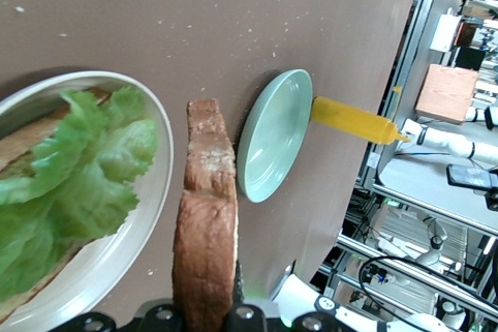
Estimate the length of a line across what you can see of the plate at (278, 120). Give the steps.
True span ≈ 19.5 cm
Opposite edges: (247, 197), (298, 69)
Apparent span = sqrt((298 - 247)^2 + (197 - 69)^2) = 138 px
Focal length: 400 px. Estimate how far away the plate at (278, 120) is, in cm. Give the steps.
Distance = focal length * true span / apparent span = 400 * 19.5 / 138 = 56.5 cm
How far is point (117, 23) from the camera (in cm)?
28.6
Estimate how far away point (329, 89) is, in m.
0.812
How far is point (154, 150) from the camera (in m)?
0.319
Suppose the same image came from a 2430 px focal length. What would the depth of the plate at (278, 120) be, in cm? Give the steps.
Distance = focal length * true span / apparent span = 2430 * 19.5 / 138 = 343.4 cm
